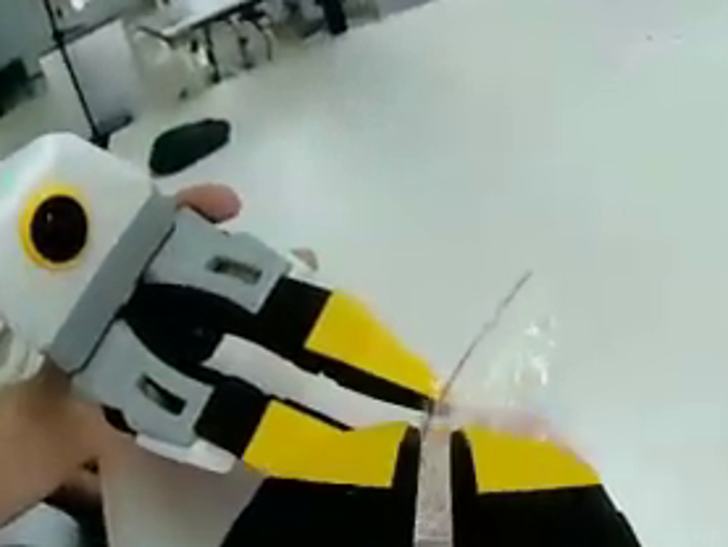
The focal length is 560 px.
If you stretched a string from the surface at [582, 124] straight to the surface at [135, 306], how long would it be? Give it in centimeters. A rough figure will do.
35 centimeters
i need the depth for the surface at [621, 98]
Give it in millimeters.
411 millimeters
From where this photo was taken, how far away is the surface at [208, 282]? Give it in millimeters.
192 millimeters
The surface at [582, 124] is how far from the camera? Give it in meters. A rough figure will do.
0.39 meters
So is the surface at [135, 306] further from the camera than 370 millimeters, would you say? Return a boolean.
False
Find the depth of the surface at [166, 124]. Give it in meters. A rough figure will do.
0.72 meters
